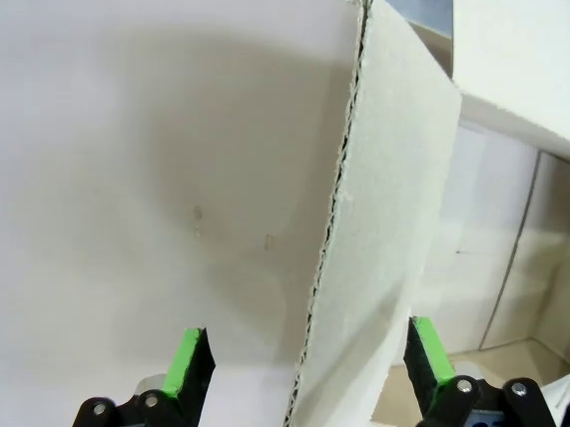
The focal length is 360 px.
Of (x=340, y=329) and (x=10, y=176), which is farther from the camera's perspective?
(x=10, y=176)

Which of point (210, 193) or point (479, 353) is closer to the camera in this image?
point (210, 193)

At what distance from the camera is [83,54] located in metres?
0.200

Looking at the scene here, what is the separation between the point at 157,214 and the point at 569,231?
1.573ft

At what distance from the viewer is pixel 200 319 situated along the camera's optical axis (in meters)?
0.271

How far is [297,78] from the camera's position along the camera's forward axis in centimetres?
24.1

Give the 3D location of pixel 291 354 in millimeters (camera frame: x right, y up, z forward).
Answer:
(6, -124, 303)

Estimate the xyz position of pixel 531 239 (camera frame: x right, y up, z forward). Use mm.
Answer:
(282, -28, 347)

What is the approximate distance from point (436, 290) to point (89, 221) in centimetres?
30.5

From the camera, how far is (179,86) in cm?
22.3

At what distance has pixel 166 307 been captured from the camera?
261mm

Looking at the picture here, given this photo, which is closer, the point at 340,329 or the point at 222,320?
the point at 340,329

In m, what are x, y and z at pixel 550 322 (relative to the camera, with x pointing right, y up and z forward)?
(0.364, -0.146, 0.385)

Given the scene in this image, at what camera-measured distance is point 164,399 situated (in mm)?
90

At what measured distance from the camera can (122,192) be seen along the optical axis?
0.231m

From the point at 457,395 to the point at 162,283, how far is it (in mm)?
220

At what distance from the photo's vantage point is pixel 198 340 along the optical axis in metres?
0.123

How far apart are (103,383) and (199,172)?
204mm

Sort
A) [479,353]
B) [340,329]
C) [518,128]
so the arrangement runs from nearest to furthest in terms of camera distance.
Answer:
[340,329], [518,128], [479,353]

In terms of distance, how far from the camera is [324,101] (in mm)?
250

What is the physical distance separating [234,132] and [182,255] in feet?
0.314

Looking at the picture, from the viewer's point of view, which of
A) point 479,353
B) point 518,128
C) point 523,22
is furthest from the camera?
point 479,353

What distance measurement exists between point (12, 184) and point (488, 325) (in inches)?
19.23
